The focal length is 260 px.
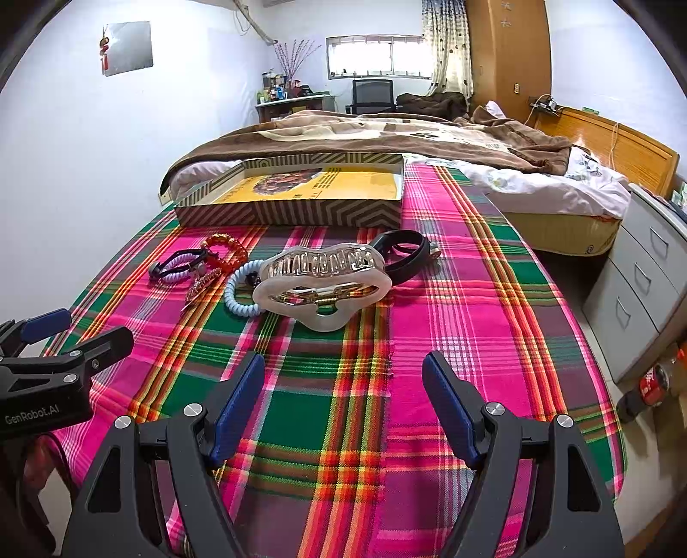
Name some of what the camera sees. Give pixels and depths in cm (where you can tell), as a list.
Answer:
- striped shallow box (292,213): 29.4 cm
- light blue coil tie (238,296)
- black hair tie (178,266)
- cola bottle (649,384)
- black bracelet (404,253)
- red bead bracelet (226,251)

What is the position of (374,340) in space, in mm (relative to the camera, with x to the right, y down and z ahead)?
(22, 35, 175)

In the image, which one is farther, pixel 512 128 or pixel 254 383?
pixel 512 128

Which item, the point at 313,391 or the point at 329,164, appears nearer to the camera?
the point at 313,391

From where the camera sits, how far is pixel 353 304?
0.606 feet

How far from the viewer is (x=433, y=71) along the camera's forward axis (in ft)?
6.383

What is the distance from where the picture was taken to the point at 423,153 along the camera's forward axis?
2.516ft

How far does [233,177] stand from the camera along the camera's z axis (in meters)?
0.458

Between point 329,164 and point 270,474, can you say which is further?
point 329,164

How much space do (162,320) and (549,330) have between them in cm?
33.3

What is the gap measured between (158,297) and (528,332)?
0.340 metres

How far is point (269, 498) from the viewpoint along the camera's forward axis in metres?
0.099

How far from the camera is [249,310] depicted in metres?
0.195

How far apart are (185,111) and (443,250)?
6.572ft

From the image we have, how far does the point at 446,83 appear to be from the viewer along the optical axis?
6.495 feet

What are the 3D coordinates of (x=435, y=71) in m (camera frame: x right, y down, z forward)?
(0.946, -2.191, 1.872)

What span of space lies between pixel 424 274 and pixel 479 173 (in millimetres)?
623

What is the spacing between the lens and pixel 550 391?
125 millimetres
